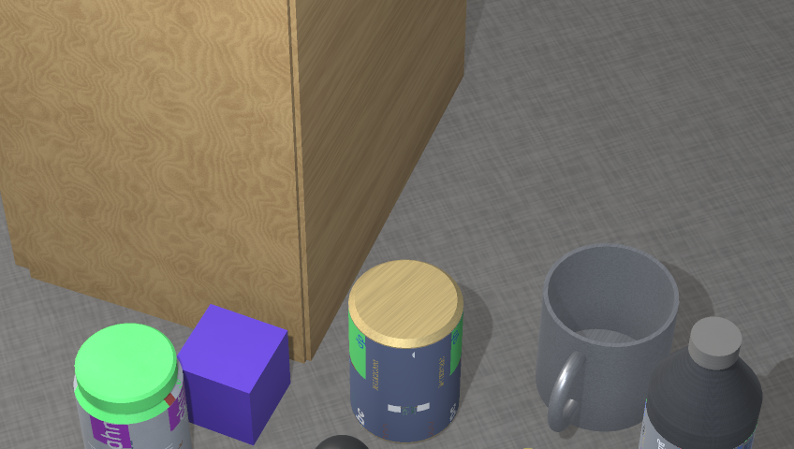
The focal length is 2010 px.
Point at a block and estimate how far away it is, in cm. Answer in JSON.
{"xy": [234, 373], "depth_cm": 131.2}
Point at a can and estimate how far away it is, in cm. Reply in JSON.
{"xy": [404, 350], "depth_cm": 126.7}
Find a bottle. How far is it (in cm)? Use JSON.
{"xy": [703, 394], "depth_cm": 119.4}
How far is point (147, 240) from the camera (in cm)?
135.8
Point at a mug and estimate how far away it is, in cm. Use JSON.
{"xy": [609, 312], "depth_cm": 139.4}
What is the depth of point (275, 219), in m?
1.29
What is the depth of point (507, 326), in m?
1.41
